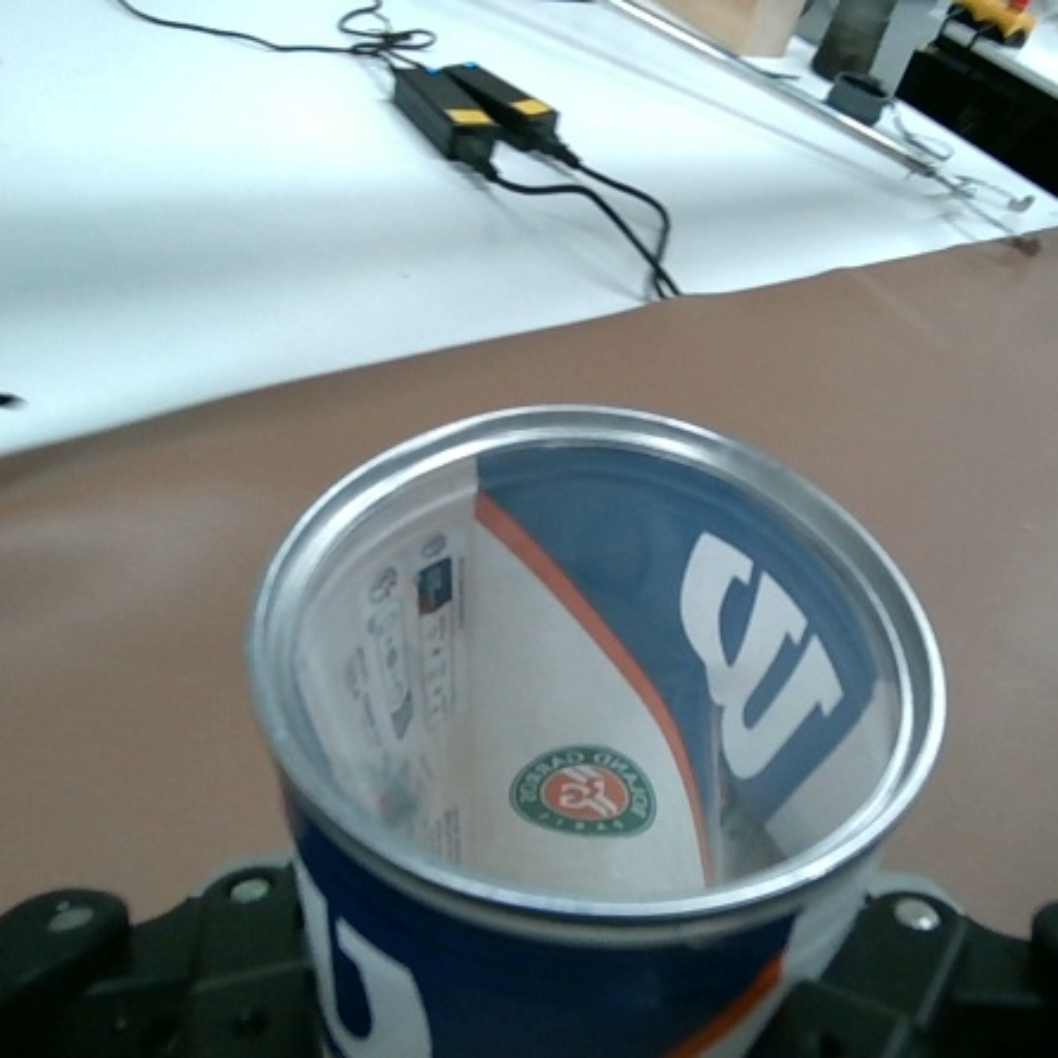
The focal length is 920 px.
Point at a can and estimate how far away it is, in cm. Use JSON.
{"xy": [600, 690], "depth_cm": 16.3}
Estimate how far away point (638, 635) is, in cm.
16.0
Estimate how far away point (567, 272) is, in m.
0.65
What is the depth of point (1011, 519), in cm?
56.4
